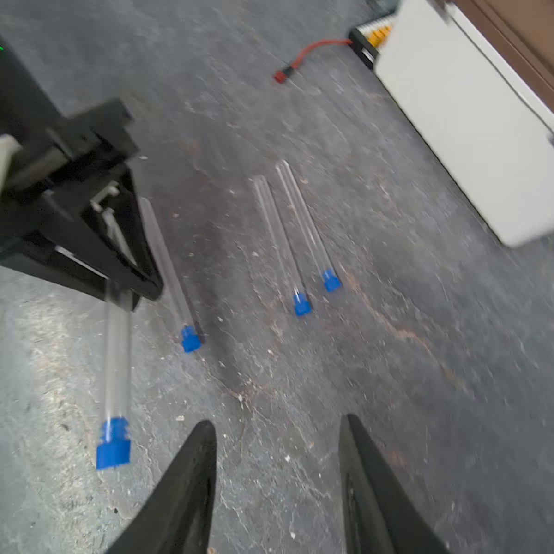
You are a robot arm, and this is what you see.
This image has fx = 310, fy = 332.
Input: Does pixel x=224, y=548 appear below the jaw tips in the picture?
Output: Yes.
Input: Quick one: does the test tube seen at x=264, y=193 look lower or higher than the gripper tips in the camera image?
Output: The test tube seen at x=264, y=193 is higher in the camera image.
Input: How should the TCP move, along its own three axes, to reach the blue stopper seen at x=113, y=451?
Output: In the gripper's frame, the offset from the fingertips to the blue stopper seen at x=113, y=451 is 7.7 cm left, 5.0 cm down and 3.2 cm forward.
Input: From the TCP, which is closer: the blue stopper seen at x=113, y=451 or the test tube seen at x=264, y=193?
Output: Given the blue stopper seen at x=113, y=451 and the test tube seen at x=264, y=193, the closer one to the gripper is the blue stopper.
